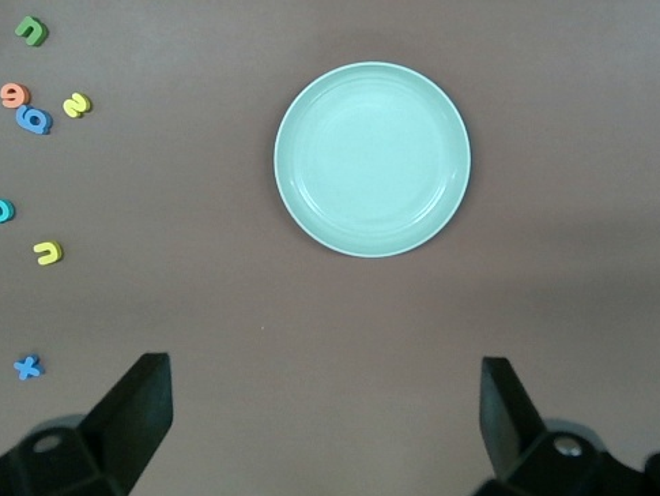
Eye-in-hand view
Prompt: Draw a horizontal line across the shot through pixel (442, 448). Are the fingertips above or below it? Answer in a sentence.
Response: In the shot, the fingertips are above pixel (442, 448).

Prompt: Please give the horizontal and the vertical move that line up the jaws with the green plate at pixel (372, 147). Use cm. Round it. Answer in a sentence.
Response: 2 centimeters right and 4 centimeters up should do it.

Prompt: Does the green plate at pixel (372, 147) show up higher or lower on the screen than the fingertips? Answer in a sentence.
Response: The green plate at pixel (372, 147) is higher in the picture.

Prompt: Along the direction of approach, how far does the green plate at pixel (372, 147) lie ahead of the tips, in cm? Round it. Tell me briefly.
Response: Around 40 centimeters forward.

